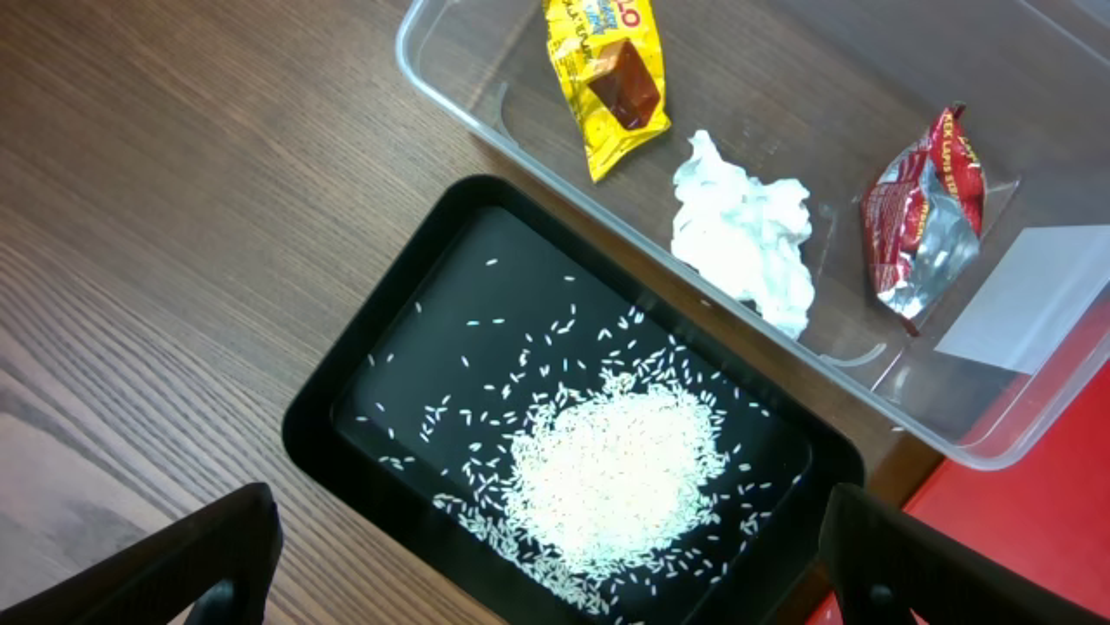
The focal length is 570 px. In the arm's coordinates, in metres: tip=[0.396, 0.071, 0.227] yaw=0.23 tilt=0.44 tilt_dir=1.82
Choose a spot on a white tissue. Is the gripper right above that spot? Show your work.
White tissue: at (741, 219)
Where the gripper would land: (558, 364)
Error right in the image ≈ 0.095 m
Error up in the image ≈ 0.081 m
Image right, in the arm's axes = (cos(yaw), sin(yaw)) = (cos(0.23), sin(0.23)) = (0.974, 0.228)
Image up, in the arm's axes = (-sin(yaw), cos(yaw)) = (-0.228, 0.974)
Move = error right * image right + error up * image up = 0.095 * (0.974, 0.228) + 0.081 * (-0.228, 0.974) = (0.074, 0.101) m
New position = tip + move = (0.396, 0.071) + (0.074, 0.101) = (0.470, 0.172) m
Distance to move = sqrt(0.074^2 + 0.101^2) = 0.125 m
Lined up (within 0.02 m)? 0.125 >= 0.02, so no
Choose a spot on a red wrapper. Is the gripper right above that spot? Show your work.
Red wrapper: at (923, 200)
Where the gripper would land: (558, 364)
Error right in the image ≈ 0.181 m
Error up in the image ≈ 0.089 m
Image right, in the arm's axes = (cos(yaw), sin(yaw)) = (cos(0.23), sin(0.23)) = (0.974, 0.228)
Image up, in the arm's axes = (-sin(yaw), cos(yaw)) = (-0.228, 0.974)
Move = error right * image right + error up * image up = 0.181 * (0.974, 0.228) + 0.089 * (-0.228, 0.974) = (0.156, 0.128) m
New position = tip + move = (0.396, 0.071) + (0.156, 0.128) = (0.552, 0.199) m
Distance to move = sqrt(0.156^2 + 0.128^2) = 0.202 m
Lined up (within 0.02 m)? 0.202 >= 0.02, so no
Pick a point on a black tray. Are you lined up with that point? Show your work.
Black tray: at (387, 375)
Where the gripper would land: (558, 364)
Error right in the image ≈ -0.102 m
Error up in the image ≈ -0.008 m
Image right, in the arm's axes = (cos(yaw), sin(yaw)) = (cos(0.23), sin(0.23)) = (0.974, 0.228)
Image up, in the arm's axes = (-sin(yaw), cos(yaw)) = (-0.228, 0.974)
Move = error right * image right + error up * image up = -0.102 * (0.974, 0.228) + (-0.008) * (-0.228, 0.974) = (-0.098, -0.031) m
New position = tip + move = (0.396, 0.071) + (-0.098, -0.031) = (0.298, 0.040) m
Distance to move = sqrt((-0.098)^2 + (-0.031)^2) = 0.103 m
Lined up (within 0.02 m)? 0.103 >= 0.02, so no
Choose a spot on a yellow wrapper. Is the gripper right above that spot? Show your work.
Yellow wrapper: at (592, 25)
Where the gripper would land: (558, 364)
Error right in the image ≈ 0.015 m
Error up in the image ≈ 0.170 m
Image right, in the arm's axes = (cos(yaw), sin(yaw)) = (cos(0.23), sin(0.23)) = (0.974, 0.228)
Image up, in the arm's axes = (-sin(yaw), cos(yaw)) = (-0.228, 0.974)
Move = error right * image right + error up * image up = 0.015 * (0.974, 0.228) + 0.170 * (-0.228, 0.974) = (-0.024, 0.169) m
New position = tip + move = (0.396, 0.071) + (-0.024, 0.169) = (0.372, 0.240) m
Distance to move = sqrt((-0.024)^2 + 0.169^2) = 0.171 m
Lined up (within 0.02 m)? 0.171 >= 0.02, so no
